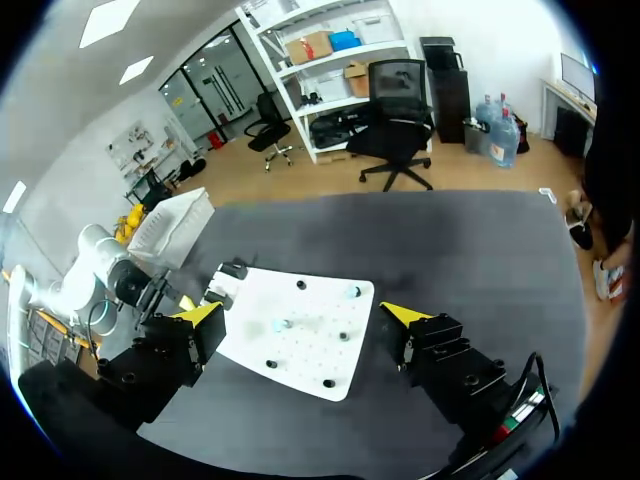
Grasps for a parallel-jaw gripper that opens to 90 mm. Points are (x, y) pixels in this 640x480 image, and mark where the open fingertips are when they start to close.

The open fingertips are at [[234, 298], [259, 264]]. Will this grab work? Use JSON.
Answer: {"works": false, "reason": "slips"}

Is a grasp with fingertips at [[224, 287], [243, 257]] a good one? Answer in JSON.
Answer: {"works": true}

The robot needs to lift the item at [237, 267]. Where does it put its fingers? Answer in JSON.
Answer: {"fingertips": [[230, 283], [242, 262]]}

